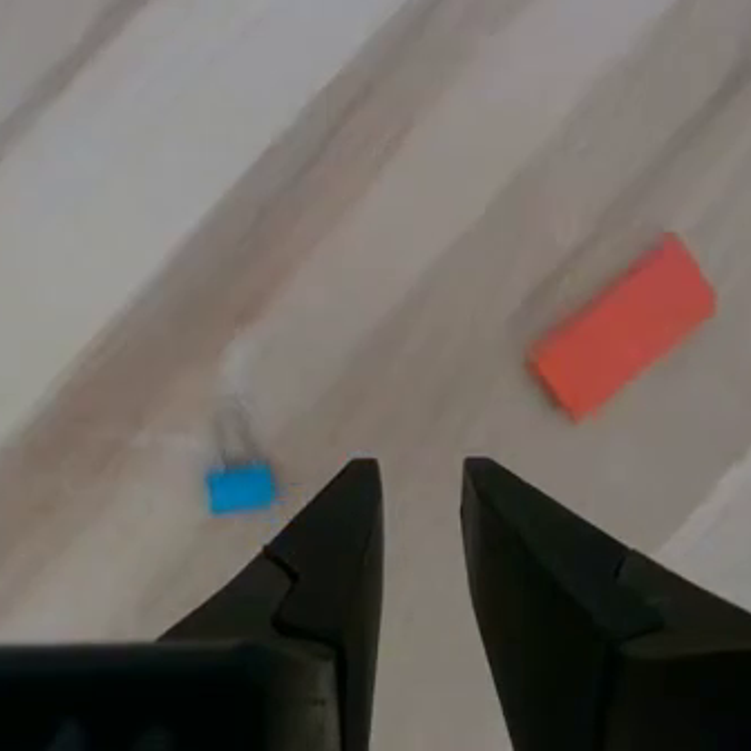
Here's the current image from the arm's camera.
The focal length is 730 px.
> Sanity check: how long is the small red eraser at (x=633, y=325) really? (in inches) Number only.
1.9
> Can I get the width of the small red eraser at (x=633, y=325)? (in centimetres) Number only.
2.0
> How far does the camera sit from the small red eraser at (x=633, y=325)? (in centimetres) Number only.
17.2
